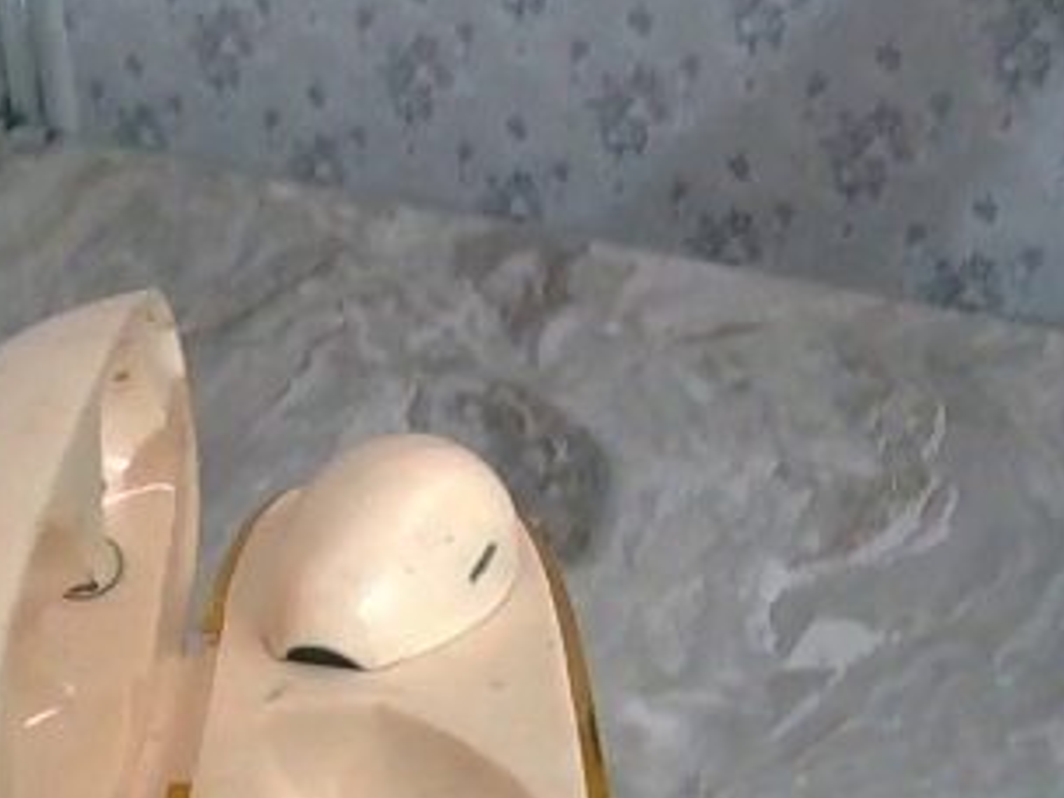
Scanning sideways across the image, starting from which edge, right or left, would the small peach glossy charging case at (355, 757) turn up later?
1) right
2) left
1
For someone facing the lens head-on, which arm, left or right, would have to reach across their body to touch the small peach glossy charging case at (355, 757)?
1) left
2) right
1
